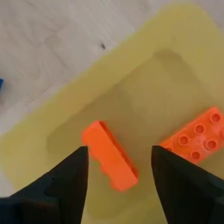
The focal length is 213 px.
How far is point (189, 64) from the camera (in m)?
0.204
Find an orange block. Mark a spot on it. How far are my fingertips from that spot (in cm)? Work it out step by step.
Where the fingertips would meet: at (119, 154), depth ≈ 10.9 cm
Orange block: at (110, 155), depth ≈ 18.2 cm
Forward = object depth − fingertip depth = 18.2 − 10.9 = 7.3 cm
Right of the fingertips ≈ -0.1 cm
Down from the fingertips ≈ 1.3 cm
Total distance = √(forward² + right² + down²) = √(7.3² + (-0.1)² + 1.3²) = 7.4 cm
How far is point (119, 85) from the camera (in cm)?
21.4
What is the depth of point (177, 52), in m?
0.206
